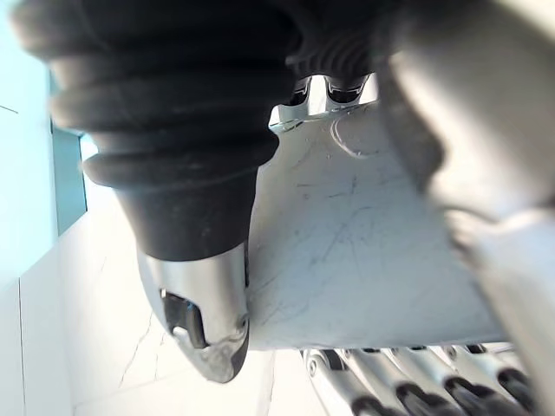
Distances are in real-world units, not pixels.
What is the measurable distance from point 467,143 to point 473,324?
0.158 feet

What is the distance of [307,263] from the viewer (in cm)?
8.2

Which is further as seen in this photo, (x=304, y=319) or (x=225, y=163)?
(x=304, y=319)

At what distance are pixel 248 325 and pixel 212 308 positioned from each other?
1.8 centimetres

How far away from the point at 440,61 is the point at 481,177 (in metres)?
0.028

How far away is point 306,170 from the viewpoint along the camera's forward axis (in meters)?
0.087

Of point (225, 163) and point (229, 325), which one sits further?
point (229, 325)

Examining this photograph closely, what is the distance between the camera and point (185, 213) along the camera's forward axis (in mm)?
53

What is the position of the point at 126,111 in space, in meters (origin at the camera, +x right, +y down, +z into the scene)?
(-0.024, -0.018, 0.044)

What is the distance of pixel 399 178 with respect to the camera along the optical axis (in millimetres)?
83

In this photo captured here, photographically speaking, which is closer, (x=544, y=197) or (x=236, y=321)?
(x=544, y=197)

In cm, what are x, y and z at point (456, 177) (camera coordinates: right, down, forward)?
(4.7, -1.0, 6.7)

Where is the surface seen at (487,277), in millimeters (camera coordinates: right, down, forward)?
(51, 14, 61)

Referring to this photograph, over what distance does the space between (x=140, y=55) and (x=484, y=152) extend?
7.2cm

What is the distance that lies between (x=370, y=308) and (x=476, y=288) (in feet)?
0.093

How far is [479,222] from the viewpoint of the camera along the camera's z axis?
6.4cm

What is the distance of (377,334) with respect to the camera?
0.265 ft

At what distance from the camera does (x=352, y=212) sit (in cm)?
8.3

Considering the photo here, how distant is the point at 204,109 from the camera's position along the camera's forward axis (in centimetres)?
4.6

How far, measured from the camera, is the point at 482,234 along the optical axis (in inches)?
2.49

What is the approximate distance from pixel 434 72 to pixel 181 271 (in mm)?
75
